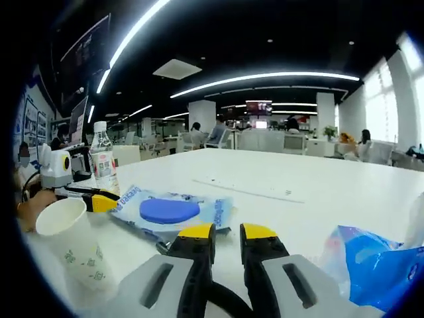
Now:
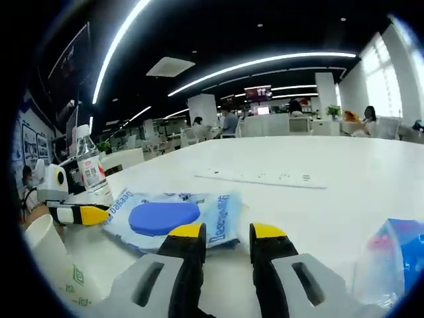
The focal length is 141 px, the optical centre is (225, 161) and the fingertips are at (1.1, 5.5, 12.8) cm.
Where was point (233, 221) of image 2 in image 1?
[227, 219]
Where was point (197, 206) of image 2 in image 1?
[198, 205]
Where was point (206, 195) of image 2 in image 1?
[205, 198]
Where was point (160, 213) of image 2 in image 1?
[169, 207]
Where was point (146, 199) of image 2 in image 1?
[152, 196]
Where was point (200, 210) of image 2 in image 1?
[200, 208]
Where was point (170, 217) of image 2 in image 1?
[177, 211]
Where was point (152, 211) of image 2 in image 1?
[162, 205]
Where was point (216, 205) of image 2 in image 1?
[214, 206]
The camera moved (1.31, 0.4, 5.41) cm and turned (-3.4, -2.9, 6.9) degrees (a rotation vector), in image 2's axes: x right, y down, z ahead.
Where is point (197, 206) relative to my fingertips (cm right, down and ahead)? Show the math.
Same point in image 1: (198, 205)
Lens distortion: small
Without the rotation = (198, 205) rotated by (3.4, 2.9, -6.9) degrees = (211, 198)
Shift in x = 211 − 197 = 14 px
Pixels from centre = 211 − 225 = -14 px
Depth = (focal length × move right − pixels from centre × move ahead) / shift = (141 × 1.31 − (-14) × 5.41) / 14 = (184.71 − (-75.74)) / 14 = 260.45 / 14 = 18.6 cm
Right of the camera ≈ -3.8 cm
Down from the camera ≈ 6.3 cm
Offset = (right, down, depth) − fingertips = (-3.8, 6.3, 18.6) − (1.1, 5.5, 12.8) = (-4.9, 0.8, 5.8) cm
Would the fingertips close on that exact spot? no
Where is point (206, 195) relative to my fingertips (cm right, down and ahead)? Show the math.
Same point in image 1: (205, 198)
Lens distortion: too large to triangulate
Depth ≈ 21.3 cm
Right of the camera ≈ -2.9 cm
Down from the camera ≈ 5.4 cm
Offset = (right, down, depth) − fingertips = (-2.9, 5.4, 21.3) − (1.1, 5.5, 12.8) = (-4.0, -0.1, 8.5) cm
Would the fingertips close on that exact spot? no
